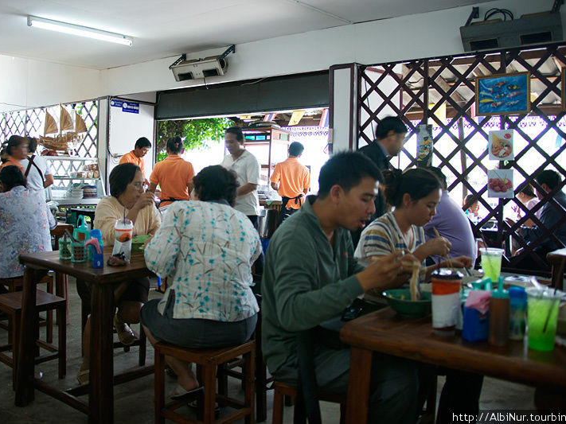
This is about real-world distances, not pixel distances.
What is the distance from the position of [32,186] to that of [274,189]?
3319 millimetres

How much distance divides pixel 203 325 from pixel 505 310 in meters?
1.16

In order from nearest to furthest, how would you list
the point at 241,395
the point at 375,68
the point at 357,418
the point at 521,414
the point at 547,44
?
the point at 357,418 < the point at 521,414 < the point at 241,395 < the point at 547,44 < the point at 375,68

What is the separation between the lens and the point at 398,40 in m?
4.81

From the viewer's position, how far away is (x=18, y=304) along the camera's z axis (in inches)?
106

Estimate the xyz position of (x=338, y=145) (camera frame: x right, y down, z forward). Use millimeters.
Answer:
(575, -691, 5142)

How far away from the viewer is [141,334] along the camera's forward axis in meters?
2.95

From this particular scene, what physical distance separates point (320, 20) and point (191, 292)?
3.87 m

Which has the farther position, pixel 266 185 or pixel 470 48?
pixel 266 185

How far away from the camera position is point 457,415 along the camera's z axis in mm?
1867

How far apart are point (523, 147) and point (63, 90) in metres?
7.41

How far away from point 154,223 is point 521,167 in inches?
122

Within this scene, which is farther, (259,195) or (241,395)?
(259,195)

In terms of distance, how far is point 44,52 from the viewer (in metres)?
7.10

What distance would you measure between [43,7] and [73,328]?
3386 mm

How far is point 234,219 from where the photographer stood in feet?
6.83

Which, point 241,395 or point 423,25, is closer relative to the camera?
point 241,395

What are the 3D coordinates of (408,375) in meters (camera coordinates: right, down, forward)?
(0.38, 0.49, 1.51)

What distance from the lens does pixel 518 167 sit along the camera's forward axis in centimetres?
424

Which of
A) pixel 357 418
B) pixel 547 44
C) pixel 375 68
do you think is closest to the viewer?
pixel 357 418

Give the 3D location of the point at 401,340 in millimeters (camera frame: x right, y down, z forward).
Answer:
(308, 335, 1295)

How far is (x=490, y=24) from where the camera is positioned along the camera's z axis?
4081mm

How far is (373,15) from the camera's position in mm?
4827
